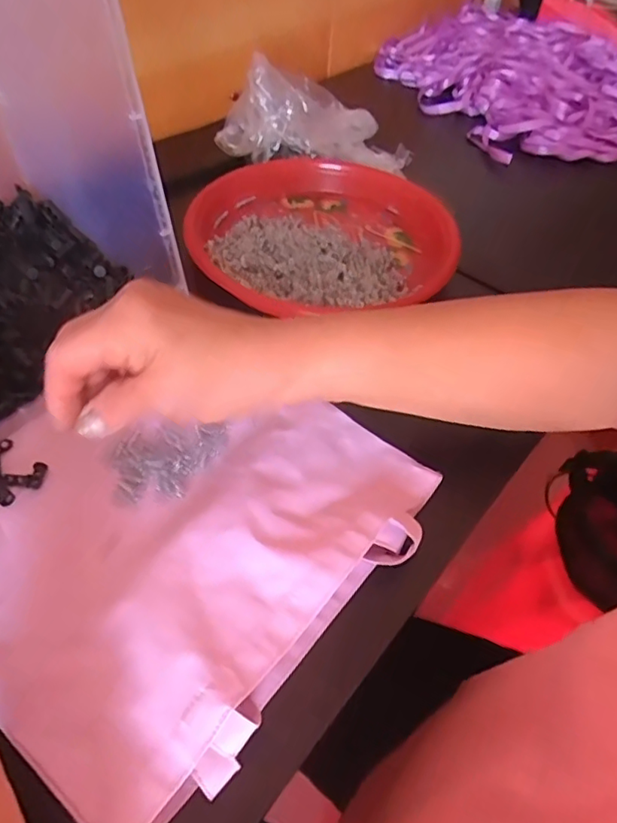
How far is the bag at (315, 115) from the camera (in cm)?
61.4
